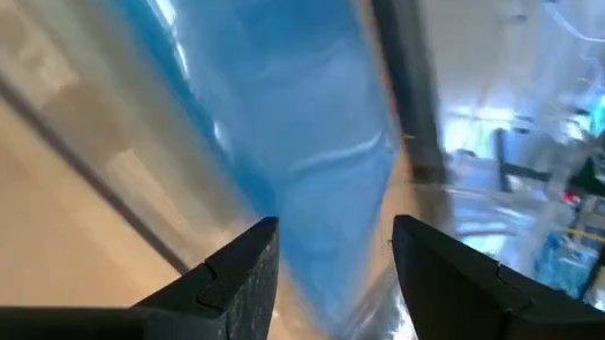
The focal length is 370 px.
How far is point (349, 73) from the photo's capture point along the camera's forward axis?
226mm

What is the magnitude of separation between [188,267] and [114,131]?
0.251 feet

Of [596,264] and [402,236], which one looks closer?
[402,236]

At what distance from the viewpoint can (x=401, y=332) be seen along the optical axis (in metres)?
0.36

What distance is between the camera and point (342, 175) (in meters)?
0.24

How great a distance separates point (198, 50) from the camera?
160mm

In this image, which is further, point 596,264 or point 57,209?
point 596,264

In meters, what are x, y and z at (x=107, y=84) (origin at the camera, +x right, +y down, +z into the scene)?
(-0.074, -0.033, 0.139)

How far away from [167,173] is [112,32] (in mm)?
61

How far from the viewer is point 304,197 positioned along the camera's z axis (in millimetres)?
226

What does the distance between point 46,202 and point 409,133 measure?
0.23m

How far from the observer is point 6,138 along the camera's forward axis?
12.2 cm

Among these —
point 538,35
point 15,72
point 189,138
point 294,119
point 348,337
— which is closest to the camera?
point 15,72

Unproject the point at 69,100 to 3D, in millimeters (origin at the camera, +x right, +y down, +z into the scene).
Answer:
(-85, -25, 132)

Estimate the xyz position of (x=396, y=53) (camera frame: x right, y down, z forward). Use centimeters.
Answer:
(6.2, -7.7, 24.5)

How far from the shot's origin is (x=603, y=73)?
11.707 ft

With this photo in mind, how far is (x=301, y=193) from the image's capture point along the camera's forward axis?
0.732 ft

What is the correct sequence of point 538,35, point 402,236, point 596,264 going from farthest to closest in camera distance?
point 538,35, point 596,264, point 402,236

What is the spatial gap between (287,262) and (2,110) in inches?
6.36

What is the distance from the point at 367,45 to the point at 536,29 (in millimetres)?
2897

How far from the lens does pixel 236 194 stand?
7.56 inches

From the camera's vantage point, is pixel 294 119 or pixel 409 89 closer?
pixel 294 119

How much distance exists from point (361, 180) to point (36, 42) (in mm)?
196
